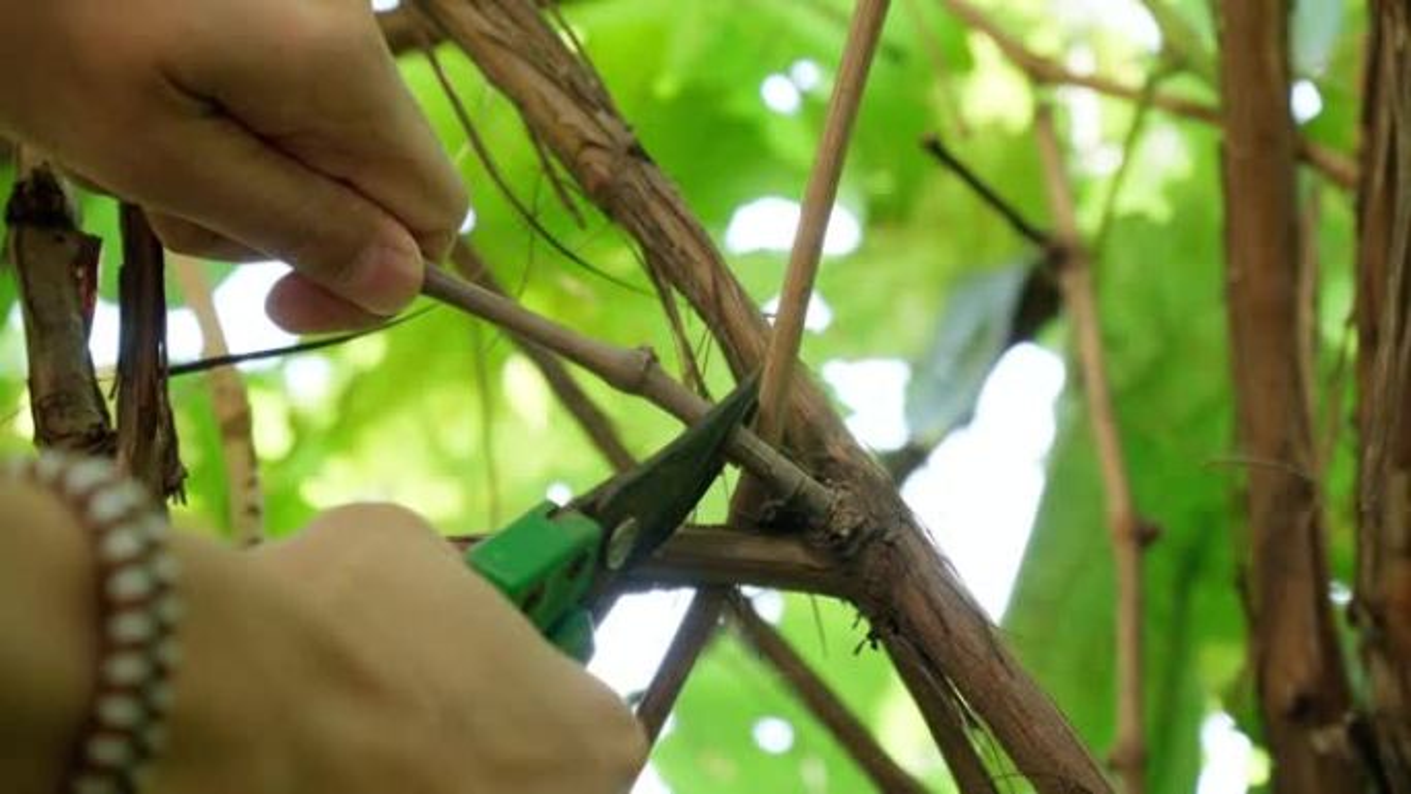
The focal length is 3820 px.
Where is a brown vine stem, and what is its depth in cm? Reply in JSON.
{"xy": [630, 380], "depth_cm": 109.3}
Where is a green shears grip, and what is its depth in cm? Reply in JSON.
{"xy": [545, 572], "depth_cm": 97.2}
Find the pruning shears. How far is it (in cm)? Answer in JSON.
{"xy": [605, 528], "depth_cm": 100.7}
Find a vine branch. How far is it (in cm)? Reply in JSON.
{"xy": [227, 409], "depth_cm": 133.9}
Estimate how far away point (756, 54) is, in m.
1.78
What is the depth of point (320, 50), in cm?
100.1
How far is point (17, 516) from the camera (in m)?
0.80
